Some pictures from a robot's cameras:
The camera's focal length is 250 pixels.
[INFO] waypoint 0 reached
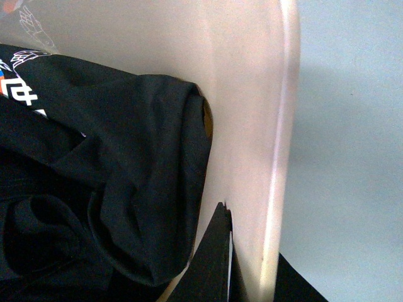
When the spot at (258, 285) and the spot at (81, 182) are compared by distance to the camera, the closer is the spot at (258, 285).
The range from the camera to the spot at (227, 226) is 0.08 m.
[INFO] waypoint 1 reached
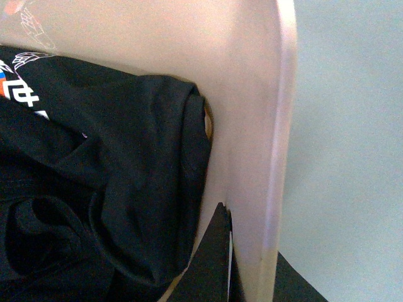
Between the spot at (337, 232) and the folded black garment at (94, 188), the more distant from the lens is the spot at (337, 232).
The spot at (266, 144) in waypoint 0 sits 0.07 m from the camera.
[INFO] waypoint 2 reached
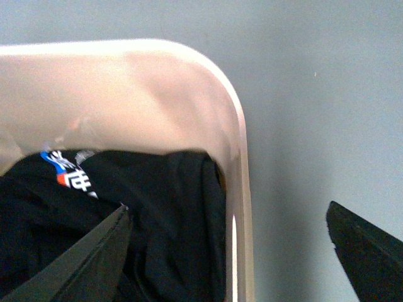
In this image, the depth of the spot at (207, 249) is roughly 0.23 m.
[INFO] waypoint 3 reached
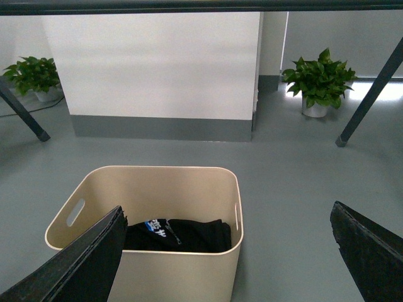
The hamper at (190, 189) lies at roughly 0.65 m from the camera.
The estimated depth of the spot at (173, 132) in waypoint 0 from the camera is 0.17 m.
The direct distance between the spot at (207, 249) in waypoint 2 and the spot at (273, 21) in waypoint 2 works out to 0.34 m.
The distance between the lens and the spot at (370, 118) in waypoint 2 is 0.32 m.
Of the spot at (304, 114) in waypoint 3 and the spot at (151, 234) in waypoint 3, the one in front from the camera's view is the spot at (151, 234) in waypoint 3.
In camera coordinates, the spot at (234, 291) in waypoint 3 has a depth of 0.58 m.
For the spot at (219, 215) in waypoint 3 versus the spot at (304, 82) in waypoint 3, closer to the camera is the spot at (219, 215) in waypoint 3.
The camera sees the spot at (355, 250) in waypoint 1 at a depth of 0.33 m.
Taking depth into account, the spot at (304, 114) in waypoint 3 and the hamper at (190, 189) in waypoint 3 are 1.09 m apart.
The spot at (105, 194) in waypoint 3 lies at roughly 0.63 m from the camera.
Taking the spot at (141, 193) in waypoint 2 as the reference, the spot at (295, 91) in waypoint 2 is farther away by 0.09 m.
